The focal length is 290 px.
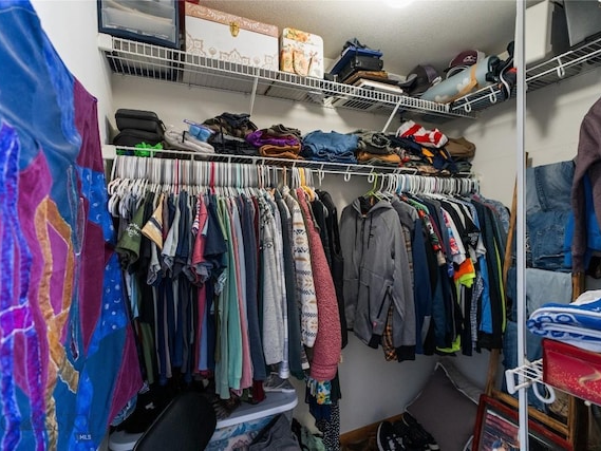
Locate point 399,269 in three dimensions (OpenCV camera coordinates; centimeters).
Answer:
(50, 22, 146)

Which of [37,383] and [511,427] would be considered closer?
[37,383]

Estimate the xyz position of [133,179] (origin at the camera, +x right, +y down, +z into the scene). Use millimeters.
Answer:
(-687, -192, 1226)

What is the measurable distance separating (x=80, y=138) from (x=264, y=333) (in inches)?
35.3

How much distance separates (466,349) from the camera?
153 centimetres

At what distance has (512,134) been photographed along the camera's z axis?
177 cm

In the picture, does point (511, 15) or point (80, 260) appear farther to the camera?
point (511, 15)

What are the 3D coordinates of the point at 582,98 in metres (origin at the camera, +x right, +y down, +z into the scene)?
(1.42, -0.64, 1.44)

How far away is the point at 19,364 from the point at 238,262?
0.80m

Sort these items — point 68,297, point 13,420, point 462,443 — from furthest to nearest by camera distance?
point 462,443 > point 68,297 > point 13,420

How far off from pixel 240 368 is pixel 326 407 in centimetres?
64

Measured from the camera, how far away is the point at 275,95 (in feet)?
5.81

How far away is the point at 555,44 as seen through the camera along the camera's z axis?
1.32 meters

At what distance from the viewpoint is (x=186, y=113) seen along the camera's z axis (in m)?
1.61

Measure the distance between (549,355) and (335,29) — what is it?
5.87 ft

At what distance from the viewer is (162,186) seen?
1281 mm

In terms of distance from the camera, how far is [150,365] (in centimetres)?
111

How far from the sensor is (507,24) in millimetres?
1624

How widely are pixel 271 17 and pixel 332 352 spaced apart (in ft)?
5.65

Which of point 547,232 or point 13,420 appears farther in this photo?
point 547,232

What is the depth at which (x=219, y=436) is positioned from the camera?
132cm

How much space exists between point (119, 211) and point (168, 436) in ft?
2.48

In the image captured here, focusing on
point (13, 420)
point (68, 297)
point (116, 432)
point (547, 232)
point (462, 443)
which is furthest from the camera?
point (462, 443)
